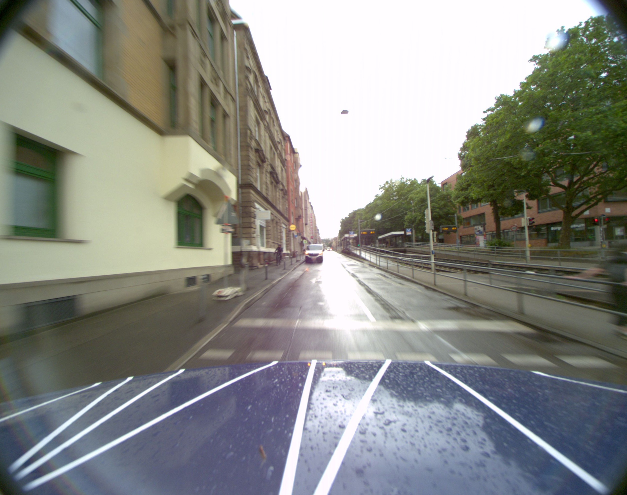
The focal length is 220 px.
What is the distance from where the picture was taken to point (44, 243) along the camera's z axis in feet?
13.2

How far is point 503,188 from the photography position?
20.6 meters

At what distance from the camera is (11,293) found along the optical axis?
3398 mm

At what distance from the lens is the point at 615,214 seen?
2418 centimetres

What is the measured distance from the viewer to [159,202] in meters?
6.47

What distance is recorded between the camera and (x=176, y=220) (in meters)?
7.69

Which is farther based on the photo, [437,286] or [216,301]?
[437,286]

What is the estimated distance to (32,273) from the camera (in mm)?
3621

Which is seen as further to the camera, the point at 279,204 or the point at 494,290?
the point at 279,204

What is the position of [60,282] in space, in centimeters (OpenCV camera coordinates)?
(-463, 60, 400)

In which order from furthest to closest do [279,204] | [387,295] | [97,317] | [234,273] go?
[279,204]
[234,273]
[387,295]
[97,317]

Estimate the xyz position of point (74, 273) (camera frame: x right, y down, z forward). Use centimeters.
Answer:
(-462, 45, 423)

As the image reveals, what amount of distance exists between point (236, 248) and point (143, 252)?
8370mm

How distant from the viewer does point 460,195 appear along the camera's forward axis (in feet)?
85.0

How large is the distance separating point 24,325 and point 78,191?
98.5 inches

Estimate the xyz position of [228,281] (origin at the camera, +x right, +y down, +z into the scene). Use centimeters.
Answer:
(-399, 145, 1023)

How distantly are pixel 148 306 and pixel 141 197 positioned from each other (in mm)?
2869

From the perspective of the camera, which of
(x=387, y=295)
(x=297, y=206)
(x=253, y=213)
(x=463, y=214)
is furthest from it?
(x=463, y=214)

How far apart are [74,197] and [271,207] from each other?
51.5ft

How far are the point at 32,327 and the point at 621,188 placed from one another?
34330 millimetres

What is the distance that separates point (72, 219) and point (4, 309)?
71.1 inches

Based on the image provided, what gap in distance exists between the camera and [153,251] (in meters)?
6.22

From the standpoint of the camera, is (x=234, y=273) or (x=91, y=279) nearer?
(x=91, y=279)
